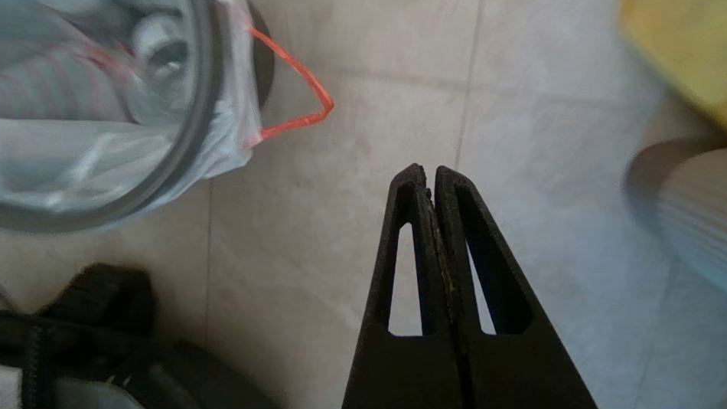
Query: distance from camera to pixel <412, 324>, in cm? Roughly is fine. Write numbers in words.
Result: sixty-seven centimetres
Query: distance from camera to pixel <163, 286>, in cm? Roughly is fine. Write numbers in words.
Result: sixty-eight centimetres
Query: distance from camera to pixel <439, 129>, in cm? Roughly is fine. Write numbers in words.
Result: sixty centimetres
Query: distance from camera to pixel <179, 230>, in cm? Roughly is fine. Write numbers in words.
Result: sixty-six centimetres
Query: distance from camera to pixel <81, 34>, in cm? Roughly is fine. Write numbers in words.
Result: forty-four centimetres
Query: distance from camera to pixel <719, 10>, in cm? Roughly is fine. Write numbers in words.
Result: forty-three centimetres
